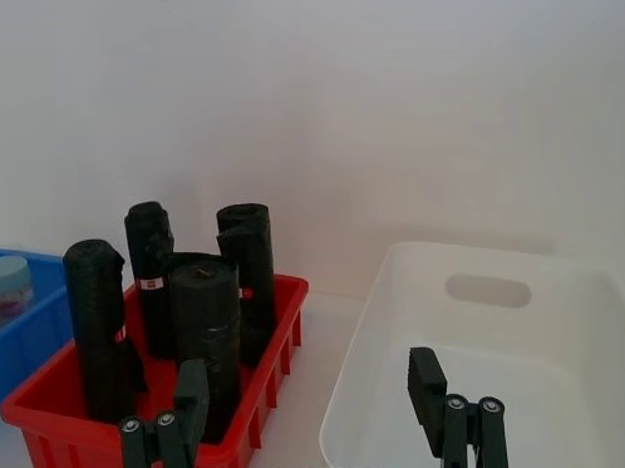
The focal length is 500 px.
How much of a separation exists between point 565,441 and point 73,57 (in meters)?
0.651

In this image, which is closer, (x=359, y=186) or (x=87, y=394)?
(x=87, y=394)

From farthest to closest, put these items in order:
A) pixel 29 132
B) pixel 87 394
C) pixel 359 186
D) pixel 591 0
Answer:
pixel 29 132
pixel 359 186
pixel 591 0
pixel 87 394

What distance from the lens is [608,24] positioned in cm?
43.6

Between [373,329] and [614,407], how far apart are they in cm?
19.0

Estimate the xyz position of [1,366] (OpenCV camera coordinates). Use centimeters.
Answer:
(-27.7, 11.9, 43.3)

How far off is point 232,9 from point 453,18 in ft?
0.746

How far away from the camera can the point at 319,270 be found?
0.625 m

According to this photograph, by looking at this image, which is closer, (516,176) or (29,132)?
(516,176)

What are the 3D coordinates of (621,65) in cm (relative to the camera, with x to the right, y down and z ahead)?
(28.0, -15.3, 44.7)

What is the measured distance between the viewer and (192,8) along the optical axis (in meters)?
0.524

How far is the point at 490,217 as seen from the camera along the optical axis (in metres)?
0.538

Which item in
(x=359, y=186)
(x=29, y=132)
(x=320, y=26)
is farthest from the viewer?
(x=29, y=132)

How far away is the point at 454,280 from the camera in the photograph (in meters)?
0.499

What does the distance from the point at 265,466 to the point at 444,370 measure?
198 millimetres

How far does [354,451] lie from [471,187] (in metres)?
0.293

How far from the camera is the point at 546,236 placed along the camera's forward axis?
20.89 inches

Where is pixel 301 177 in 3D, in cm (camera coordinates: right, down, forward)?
(-1.3, -6.6, 57.8)

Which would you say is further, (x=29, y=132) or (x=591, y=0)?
(x=29, y=132)

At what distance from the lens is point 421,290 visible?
1.668 ft

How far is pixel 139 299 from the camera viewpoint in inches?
19.09

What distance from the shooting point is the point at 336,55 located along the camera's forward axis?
509 mm

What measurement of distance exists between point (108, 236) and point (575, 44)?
0.603 metres
